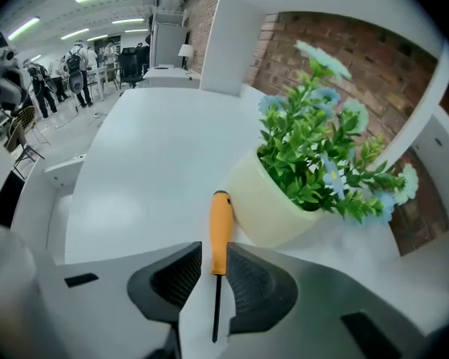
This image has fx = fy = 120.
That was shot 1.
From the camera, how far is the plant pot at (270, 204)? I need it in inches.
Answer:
~4.2 inches
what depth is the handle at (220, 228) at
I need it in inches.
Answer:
~5.1 inches
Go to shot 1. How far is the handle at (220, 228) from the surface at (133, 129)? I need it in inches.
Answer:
~10.8 inches
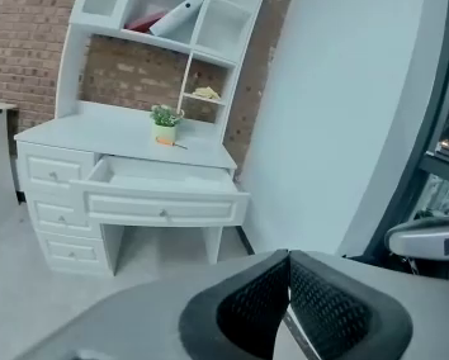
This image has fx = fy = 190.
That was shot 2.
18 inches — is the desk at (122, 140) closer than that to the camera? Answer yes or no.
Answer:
no
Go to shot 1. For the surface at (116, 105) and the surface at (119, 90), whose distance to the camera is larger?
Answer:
the surface at (119, 90)
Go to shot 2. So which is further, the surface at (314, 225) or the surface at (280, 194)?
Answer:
the surface at (280, 194)
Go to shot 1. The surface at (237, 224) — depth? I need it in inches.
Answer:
~5.9 inches
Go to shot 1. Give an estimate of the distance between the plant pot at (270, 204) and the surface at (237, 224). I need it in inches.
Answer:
~2.4 inches
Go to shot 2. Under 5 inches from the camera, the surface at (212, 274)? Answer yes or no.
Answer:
yes
